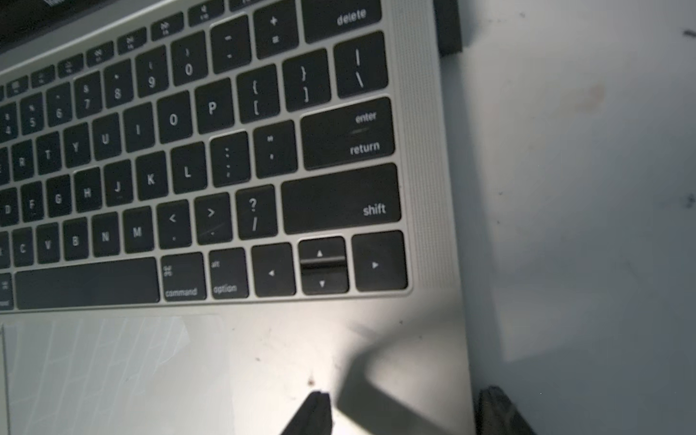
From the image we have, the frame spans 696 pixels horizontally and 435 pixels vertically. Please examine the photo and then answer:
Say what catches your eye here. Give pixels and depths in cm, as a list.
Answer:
- wireless mouse receiver (447,23): 9.0 cm

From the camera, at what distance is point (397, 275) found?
0.306 ft

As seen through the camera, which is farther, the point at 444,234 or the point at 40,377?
the point at 40,377

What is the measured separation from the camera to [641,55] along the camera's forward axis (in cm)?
7.4

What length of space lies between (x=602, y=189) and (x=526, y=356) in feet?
0.158

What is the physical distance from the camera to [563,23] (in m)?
0.082

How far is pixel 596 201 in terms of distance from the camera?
7.9 cm

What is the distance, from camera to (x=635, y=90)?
7.5 centimetres

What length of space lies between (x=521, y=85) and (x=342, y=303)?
80 mm

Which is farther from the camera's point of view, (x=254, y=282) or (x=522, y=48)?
(x=254, y=282)

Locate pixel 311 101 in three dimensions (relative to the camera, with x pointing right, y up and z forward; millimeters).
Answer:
(-11, 34, 106)

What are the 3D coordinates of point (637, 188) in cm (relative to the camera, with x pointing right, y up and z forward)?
(7.6, 0.7, 7.4)

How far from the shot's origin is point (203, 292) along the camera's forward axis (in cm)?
12.7

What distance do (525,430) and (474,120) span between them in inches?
2.99

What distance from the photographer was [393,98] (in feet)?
0.310

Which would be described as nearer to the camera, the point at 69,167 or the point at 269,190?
the point at 269,190

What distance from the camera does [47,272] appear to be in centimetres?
16.5

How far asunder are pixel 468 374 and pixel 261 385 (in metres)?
0.071
